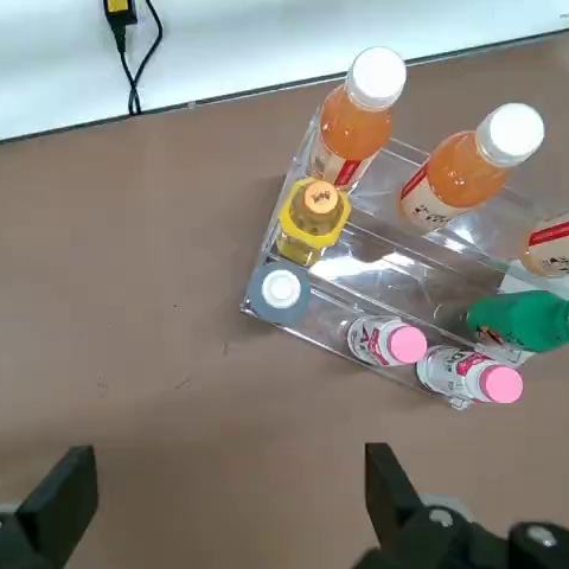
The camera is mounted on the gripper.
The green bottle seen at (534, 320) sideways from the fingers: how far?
28.1 centimeters to the right

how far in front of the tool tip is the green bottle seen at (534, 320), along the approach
around 30.1 centimeters

